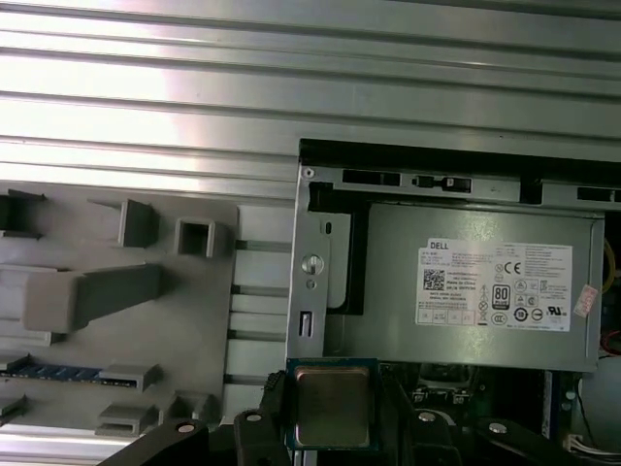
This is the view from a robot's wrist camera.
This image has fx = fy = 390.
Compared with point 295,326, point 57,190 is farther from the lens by 0.163 m.
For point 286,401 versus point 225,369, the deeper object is point 225,369.
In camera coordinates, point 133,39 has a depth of 0.347 m.
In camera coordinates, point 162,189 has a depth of 0.344 m.
